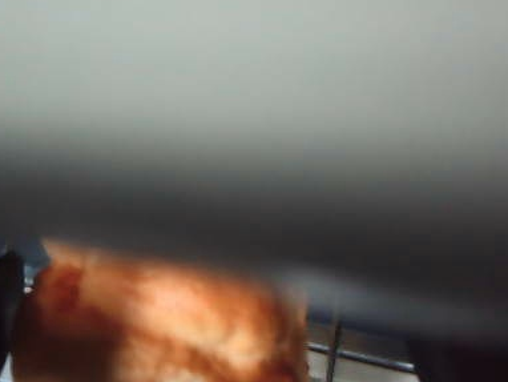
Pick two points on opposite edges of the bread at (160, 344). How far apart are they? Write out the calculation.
Real span ≈ 5.2 cm
Edge pixels: (11, 344), (306, 344)
Apparent span = 306 − 11 = 295 px
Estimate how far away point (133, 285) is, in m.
0.099
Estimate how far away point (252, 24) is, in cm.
12.9
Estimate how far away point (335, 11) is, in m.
0.123
